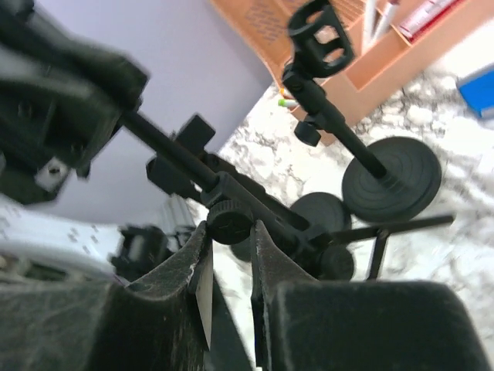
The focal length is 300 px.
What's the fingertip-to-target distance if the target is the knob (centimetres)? The straight-line distance between the gripper tips and the knob is 1.1 cm.
